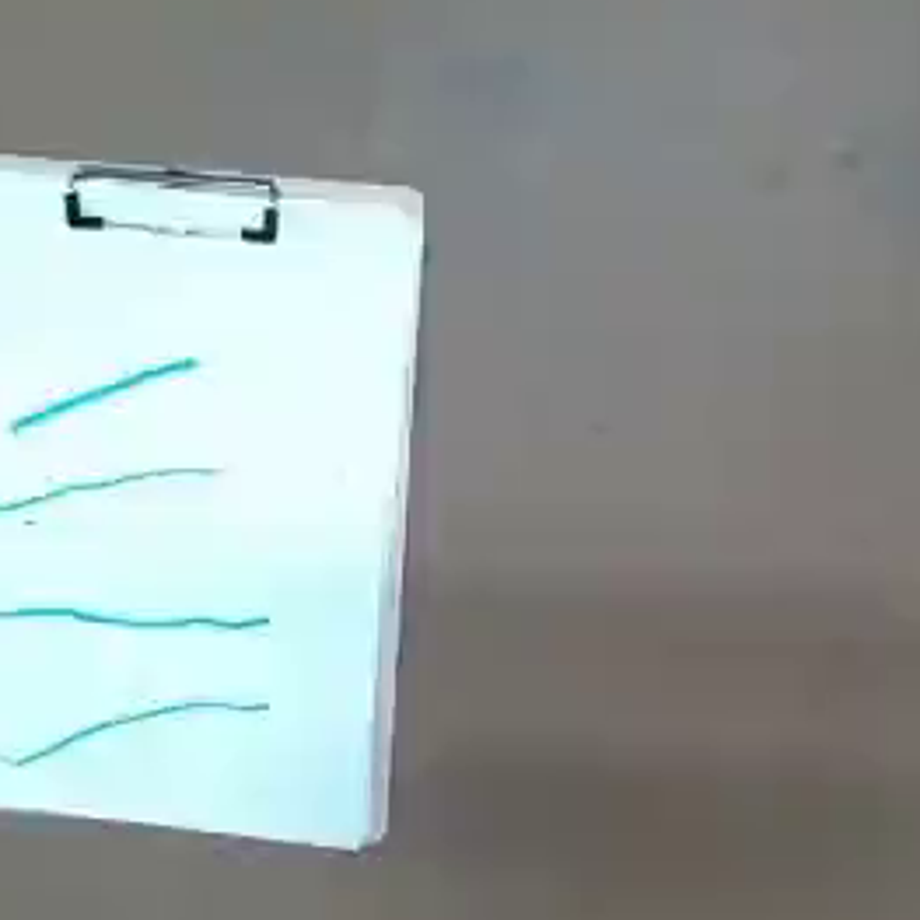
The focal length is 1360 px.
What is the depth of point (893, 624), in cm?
62.8
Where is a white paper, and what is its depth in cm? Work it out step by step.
Location: (173, 414)
Edge pixels: (141, 819), (178, 239)
Span in pixels = √((178 − 141)² + (819 − 239)²) = 581 px
Real span ≈ 27.7 cm
Depth = focal length × real span / span in pixels = 1360 × 27.7 / 581 = 64.8 cm
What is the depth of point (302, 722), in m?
0.65
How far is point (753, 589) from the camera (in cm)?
62.8
